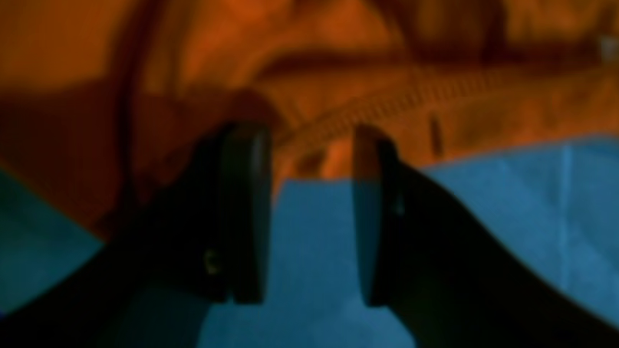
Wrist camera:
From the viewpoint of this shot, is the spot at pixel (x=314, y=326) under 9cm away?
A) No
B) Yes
A
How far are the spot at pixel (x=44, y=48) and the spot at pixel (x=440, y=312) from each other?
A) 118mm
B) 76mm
A
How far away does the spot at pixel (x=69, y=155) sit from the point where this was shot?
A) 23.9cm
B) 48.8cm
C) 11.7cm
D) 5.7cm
C
